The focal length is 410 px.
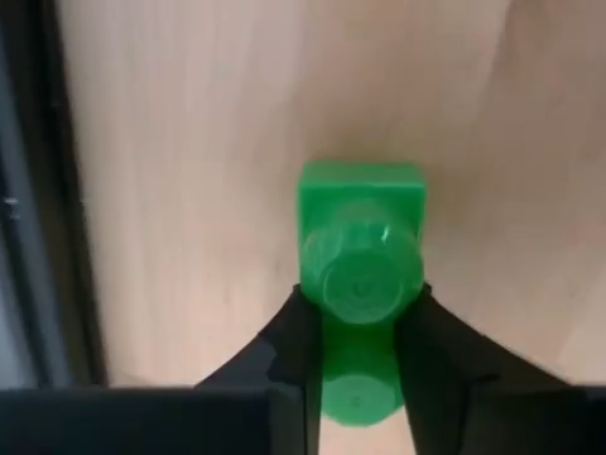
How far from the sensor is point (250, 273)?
0.14 metres

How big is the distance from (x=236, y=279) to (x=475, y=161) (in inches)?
3.29

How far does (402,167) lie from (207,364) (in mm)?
109

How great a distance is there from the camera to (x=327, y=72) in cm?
10.4

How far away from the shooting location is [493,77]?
0.10 metres

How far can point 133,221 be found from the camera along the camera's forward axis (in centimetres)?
13.7

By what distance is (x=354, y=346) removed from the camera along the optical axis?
90mm

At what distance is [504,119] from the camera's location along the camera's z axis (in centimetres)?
10.0

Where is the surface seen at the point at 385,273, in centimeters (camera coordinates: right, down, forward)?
(1.6, 0.9, 7.9)

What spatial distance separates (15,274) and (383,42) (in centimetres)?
13.6

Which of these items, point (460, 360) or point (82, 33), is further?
point (82, 33)

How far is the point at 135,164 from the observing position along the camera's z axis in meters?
0.13

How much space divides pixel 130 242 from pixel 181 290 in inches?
0.92

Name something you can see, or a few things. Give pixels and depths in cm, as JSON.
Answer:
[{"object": "small green block", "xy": [360, 240], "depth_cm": 7.8}]

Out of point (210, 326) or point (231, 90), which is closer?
point (231, 90)

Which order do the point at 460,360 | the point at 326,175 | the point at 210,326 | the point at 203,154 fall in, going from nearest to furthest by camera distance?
1. the point at 460,360
2. the point at 326,175
3. the point at 203,154
4. the point at 210,326

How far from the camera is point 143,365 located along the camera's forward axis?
0.551ft

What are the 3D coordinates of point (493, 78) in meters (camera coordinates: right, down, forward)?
(0.046, -0.036, 0.097)
